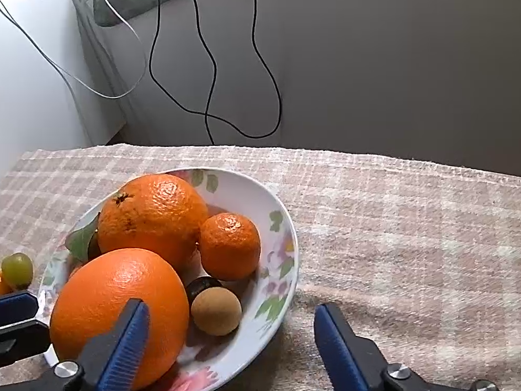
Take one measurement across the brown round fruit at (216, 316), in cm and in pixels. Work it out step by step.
Real span ≈ 2.5 cm
Edges: (216, 287), (216, 336)
Apparent span = 336 - 287 = 49 px
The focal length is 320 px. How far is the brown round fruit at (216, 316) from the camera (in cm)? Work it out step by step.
Distance from the camera = focal length · real span / apparent span = 320 · 2.5 / 49 = 16.3 cm
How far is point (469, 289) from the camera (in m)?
0.156
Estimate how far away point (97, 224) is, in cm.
19.9
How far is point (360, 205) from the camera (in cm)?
22.4
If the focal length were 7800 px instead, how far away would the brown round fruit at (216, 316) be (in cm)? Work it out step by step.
Distance from the camera = focal length · real span / apparent span = 7800 · 2.5 / 49 = 398.0 cm
